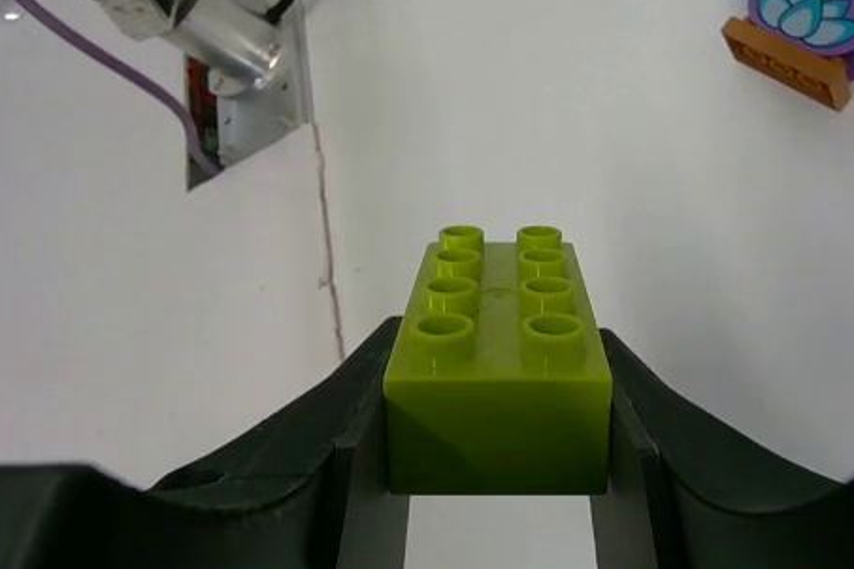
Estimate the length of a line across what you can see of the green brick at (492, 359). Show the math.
Physical size ≈ 3.1 cm
Edge pixels: (391, 359), (606, 359)
Apparent size = 606 − 391 = 215 px
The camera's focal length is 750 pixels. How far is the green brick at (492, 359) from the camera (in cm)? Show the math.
Depth = focal length × physical size ÷ apparent size = 750 × 3.1 ÷ 215 = 10.8 cm
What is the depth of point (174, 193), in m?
0.592
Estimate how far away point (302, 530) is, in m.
0.064
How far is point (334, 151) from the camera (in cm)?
51.9
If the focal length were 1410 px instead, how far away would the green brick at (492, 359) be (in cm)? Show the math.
Depth = focal length × physical size ÷ apparent size = 1410 × 3.1 ÷ 215 = 20.3 cm
